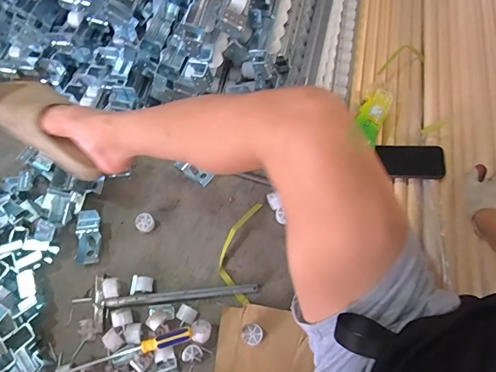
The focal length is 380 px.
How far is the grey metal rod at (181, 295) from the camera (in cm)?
71.9
